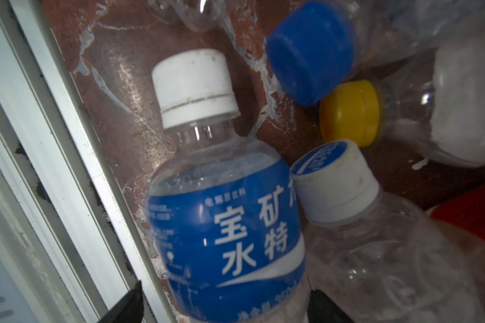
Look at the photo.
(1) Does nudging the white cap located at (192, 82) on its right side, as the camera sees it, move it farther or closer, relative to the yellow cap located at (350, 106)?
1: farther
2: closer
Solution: 1
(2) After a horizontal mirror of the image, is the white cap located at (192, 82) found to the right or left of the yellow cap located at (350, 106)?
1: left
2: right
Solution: 2
